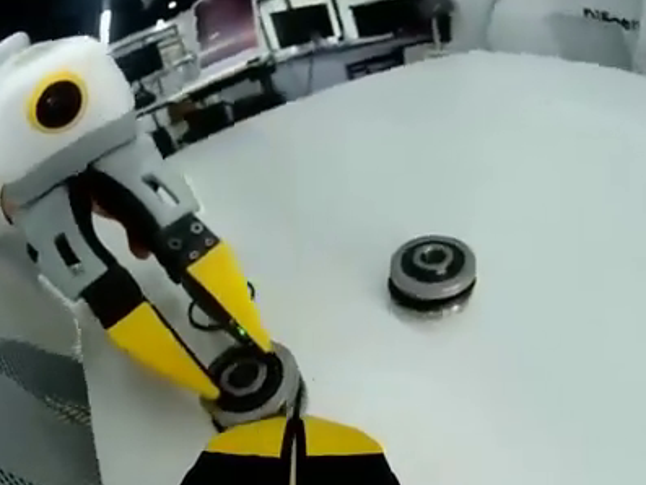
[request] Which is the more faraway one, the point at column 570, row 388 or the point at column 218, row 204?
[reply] The point at column 218, row 204.
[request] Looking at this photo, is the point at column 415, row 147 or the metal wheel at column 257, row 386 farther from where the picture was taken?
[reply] The point at column 415, row 147.
